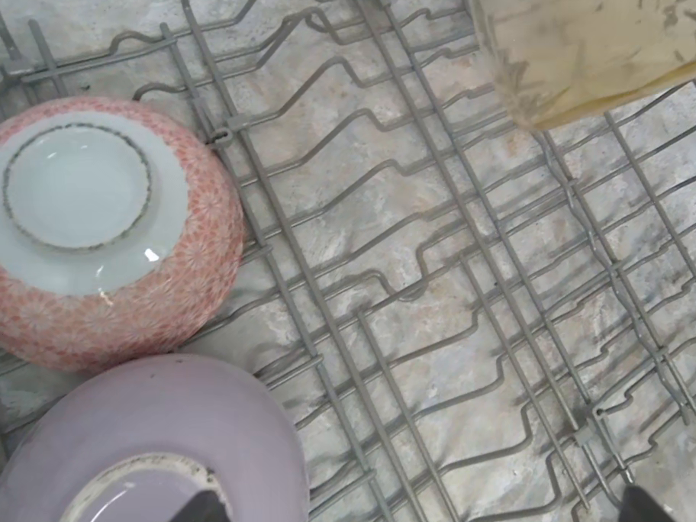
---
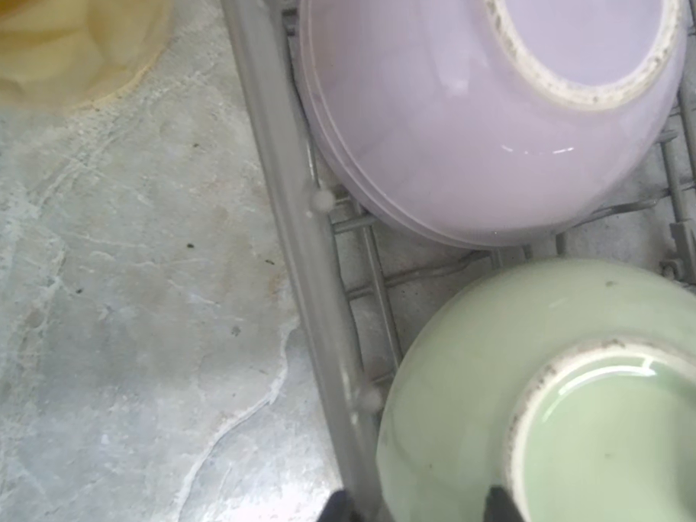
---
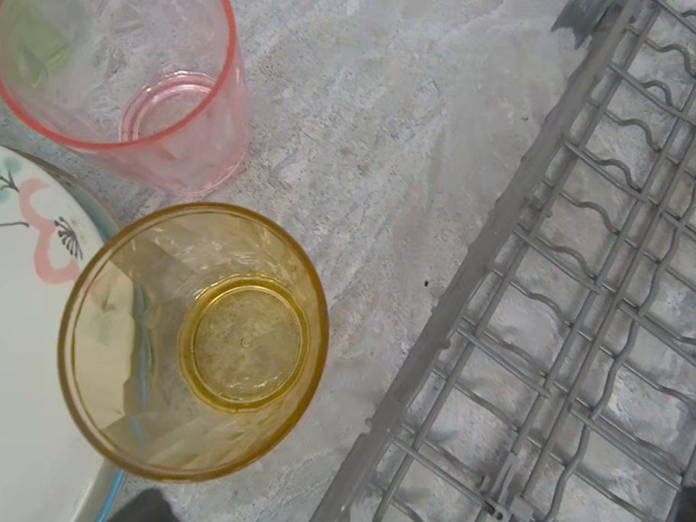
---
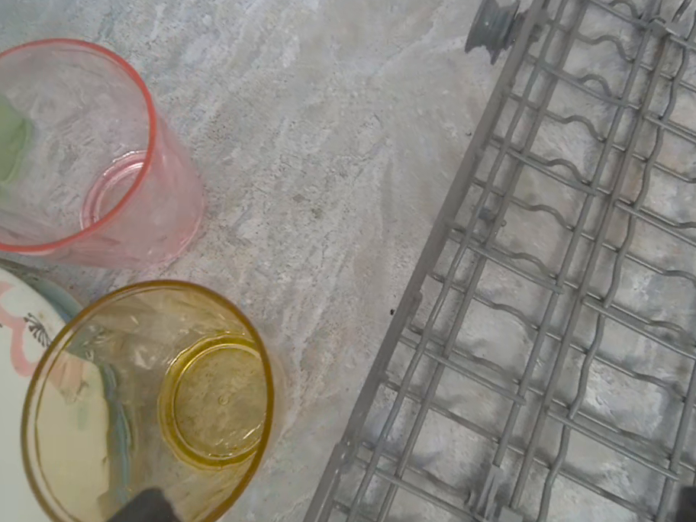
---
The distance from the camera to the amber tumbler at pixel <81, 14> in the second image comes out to 8.8 centimeters.
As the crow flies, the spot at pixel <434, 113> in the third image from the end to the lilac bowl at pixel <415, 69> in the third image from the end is 1.0 centimeters.
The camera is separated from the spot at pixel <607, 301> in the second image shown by 10.7 centimeters.
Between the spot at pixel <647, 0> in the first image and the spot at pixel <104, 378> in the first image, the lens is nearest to the spot at pixel <647, 0> in the first image.
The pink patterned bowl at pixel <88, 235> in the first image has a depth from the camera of 19.9 centimeters.
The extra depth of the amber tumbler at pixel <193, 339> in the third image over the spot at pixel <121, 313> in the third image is 4.6 centimeters.
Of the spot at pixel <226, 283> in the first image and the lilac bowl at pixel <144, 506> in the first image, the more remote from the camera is the spot at pixel <226, 283> in the first image.
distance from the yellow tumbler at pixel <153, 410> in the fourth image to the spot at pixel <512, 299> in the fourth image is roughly 19.0 centimeters
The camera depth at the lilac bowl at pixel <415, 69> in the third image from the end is 11.0 centimeters.
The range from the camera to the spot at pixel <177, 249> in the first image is 21.9 centimeters.
